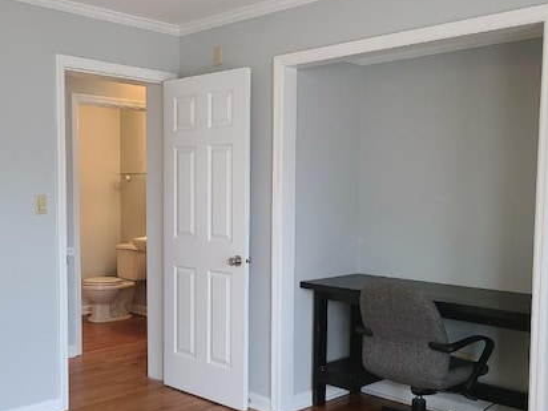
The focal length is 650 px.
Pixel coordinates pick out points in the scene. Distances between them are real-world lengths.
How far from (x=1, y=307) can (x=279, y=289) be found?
1.58 meters

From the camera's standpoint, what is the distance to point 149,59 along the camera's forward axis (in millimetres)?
4208

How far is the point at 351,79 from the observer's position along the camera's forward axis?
426cm

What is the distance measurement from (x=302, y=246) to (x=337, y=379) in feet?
2.72

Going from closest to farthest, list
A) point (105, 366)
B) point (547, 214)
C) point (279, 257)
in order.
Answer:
point (547, 214), point (279, 257), point (105, 366)

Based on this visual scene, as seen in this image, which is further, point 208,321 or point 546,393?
point 208,321

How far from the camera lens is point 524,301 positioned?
134 inches

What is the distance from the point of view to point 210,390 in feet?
13.1

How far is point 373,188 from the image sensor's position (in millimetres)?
4314

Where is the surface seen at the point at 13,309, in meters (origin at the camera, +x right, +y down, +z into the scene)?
(-1.46, 0.58, 3.52)

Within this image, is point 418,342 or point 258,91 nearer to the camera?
point 418,342

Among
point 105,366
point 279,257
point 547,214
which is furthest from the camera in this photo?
point 105,366

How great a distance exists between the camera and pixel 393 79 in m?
4.22

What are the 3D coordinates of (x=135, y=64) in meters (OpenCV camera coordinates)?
(-0.89, -0.90, 4.12)

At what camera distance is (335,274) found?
13.7ft

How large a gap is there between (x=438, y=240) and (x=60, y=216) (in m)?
2.26

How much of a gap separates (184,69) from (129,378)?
2182mm

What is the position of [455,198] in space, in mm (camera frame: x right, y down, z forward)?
(1065, -36, 3925)

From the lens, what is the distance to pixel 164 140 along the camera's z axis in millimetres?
4211

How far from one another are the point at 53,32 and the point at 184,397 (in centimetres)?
237

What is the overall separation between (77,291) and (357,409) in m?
2.48

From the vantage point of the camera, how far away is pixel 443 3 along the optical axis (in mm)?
3109

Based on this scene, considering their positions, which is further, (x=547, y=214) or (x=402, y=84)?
(x=402, y=84)
